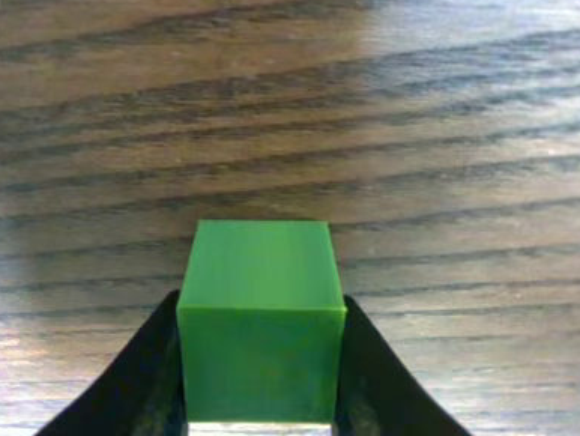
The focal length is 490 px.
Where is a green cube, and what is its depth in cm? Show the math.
Location: (262, 310)
Edge pixels: (179, 321), (343, 321)
Span in pixels = 343 - 179 = 164 px
Actual span ~ 2.5 cm
Depth = focal length * actual span / span in pixels = 490 * 2.5 / 164 = 7.5 cm
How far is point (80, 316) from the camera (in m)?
0.109
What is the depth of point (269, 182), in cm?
9.5
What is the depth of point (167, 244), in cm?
10.1
